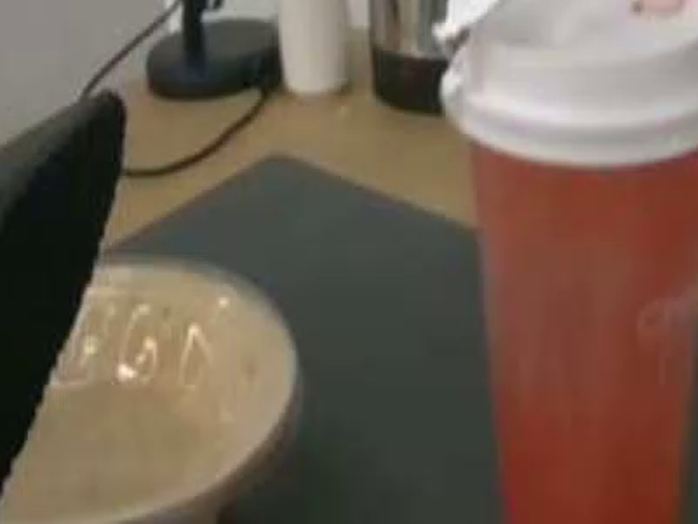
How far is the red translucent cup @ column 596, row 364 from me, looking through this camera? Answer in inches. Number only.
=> 9.9
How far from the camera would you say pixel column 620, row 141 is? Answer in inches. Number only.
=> 8.5
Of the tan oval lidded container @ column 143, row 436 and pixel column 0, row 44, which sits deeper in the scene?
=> pixel column 0, row 44
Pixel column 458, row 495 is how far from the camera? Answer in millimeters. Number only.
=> 402
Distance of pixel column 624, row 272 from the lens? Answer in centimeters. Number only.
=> 23.6
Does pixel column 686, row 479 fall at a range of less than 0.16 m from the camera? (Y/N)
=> N
